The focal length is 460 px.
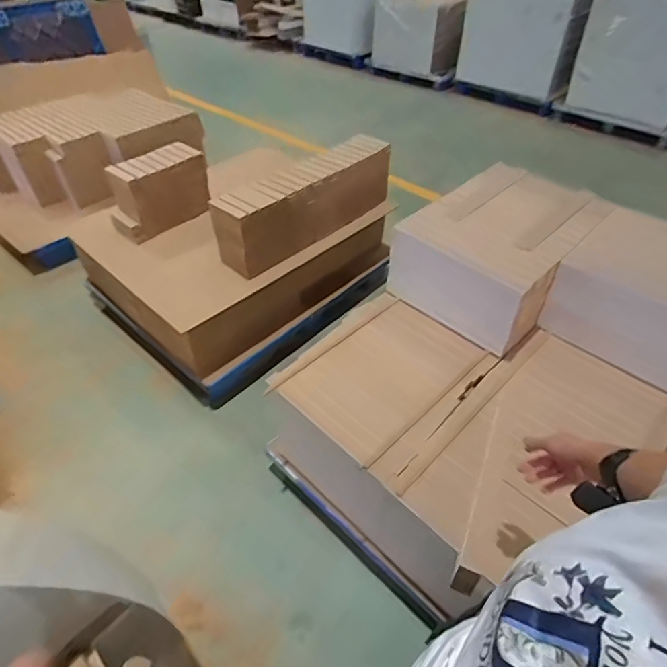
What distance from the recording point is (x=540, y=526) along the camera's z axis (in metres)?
0.946

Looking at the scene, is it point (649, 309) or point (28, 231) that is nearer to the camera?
point (649, 309)

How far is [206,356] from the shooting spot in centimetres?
164.9

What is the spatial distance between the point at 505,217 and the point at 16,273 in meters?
2.340

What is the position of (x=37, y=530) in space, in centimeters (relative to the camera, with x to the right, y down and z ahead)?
(-46.1, 30.6, 71.2)

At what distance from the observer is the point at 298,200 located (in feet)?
5.431

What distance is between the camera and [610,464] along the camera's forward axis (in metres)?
0.576

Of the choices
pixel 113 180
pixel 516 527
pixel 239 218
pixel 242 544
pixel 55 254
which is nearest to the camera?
pixel 516 527

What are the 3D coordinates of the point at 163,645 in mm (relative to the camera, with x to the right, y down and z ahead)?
(-434, 799, 1169)

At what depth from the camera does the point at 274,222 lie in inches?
63.76

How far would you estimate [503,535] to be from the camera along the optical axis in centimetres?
93.3

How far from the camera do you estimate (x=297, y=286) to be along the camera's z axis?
1909 mm

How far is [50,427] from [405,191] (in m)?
2.097

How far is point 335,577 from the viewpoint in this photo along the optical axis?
1345 mm

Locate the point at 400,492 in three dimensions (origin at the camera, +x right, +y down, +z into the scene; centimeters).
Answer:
(14.6, 34.7, 99.8)

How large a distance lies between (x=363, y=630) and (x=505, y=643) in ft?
3.878

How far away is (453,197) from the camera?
1361mm

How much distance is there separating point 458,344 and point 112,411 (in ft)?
3.637

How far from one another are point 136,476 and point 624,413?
1359mm

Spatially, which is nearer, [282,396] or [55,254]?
[282,396]

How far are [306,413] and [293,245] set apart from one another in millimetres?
843

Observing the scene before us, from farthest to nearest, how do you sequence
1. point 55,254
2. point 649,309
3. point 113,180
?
1. point 55,254
2. point 113,180
3. point 649,309

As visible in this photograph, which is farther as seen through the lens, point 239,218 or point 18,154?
point 18,154
